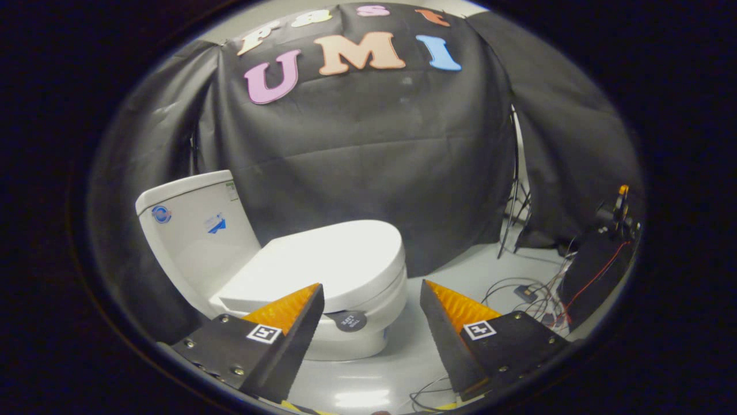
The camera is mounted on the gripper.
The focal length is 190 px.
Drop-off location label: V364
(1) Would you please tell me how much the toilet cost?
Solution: I can't tell from the photo.
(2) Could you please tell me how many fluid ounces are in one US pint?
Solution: 16 US fluid ounces
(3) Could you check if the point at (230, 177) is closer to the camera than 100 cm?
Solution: Yes.
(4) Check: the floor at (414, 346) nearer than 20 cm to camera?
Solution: No.
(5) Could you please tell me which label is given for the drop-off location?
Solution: V364
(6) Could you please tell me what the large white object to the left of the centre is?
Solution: It is a white toilet with its lid closed.
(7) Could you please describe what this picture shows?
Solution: A fisheye view shows a gripper with two orange-and-black fingers in front of a white toilet, with black cloth and colourful letters behind it and cables on the floor to the right.
